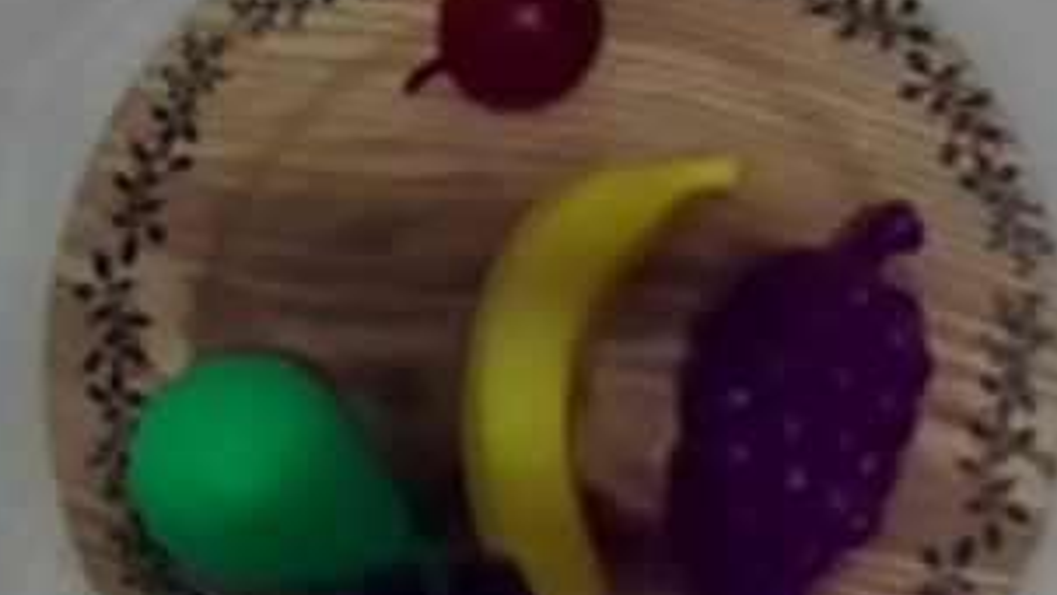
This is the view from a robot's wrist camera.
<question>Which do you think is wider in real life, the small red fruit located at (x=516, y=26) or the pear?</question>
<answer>The pear.</answer>
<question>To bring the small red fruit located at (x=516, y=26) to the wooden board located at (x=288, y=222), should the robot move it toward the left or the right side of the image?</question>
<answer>Left.</answer>
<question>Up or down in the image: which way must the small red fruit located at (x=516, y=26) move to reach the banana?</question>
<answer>Down.</answer>
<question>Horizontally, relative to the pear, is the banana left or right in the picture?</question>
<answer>Right.</answer>
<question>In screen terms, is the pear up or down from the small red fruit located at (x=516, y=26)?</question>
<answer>Down.</answer>
